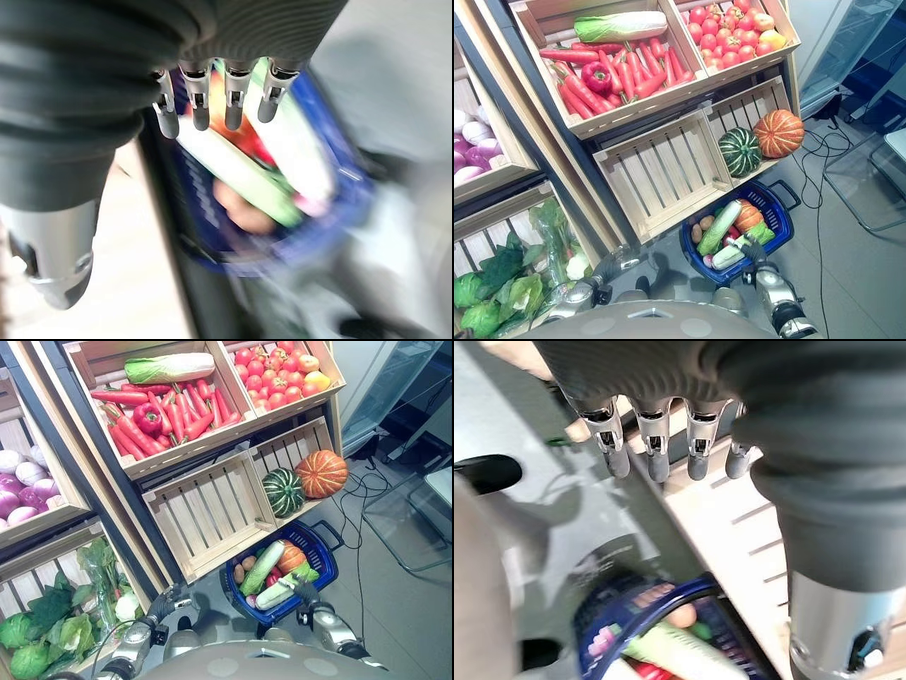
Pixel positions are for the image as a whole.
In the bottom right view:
In this image, point column 493, row 408 is behind point column 858, row 579 by roughly 50.0 cm.
From where the picture was taken, point column 746, row 433 is about 6.5 cm away.
Between point column 641, row 619 and point column 557, row 480, the one that lies farther from the camera is point column 557, row 480.
